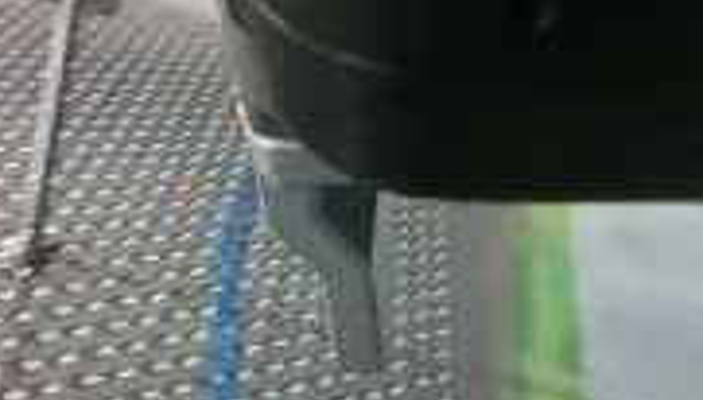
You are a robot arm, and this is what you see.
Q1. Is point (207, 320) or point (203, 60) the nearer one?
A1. point (207, 320)

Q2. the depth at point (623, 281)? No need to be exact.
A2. 26 inches

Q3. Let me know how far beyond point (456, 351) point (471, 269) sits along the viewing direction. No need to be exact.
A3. 3 inches

